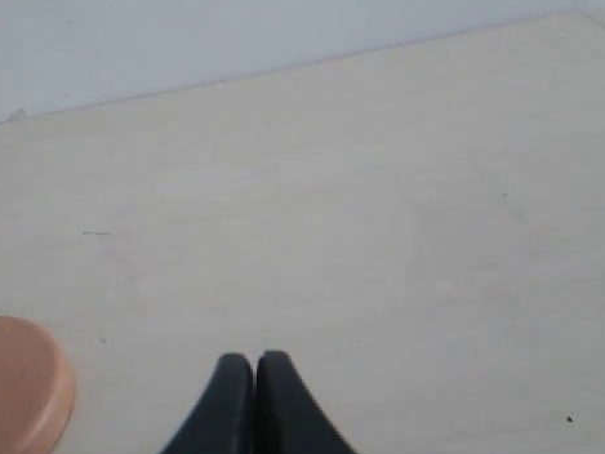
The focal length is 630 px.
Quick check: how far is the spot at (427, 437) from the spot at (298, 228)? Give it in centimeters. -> 17.9 centimetres
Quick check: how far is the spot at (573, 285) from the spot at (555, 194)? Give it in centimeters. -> 8.8 centimetres
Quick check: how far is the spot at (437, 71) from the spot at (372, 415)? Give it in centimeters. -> 38.8 centimetres
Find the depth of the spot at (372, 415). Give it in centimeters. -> 30.7 centimetres
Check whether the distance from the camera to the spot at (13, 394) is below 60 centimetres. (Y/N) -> Y
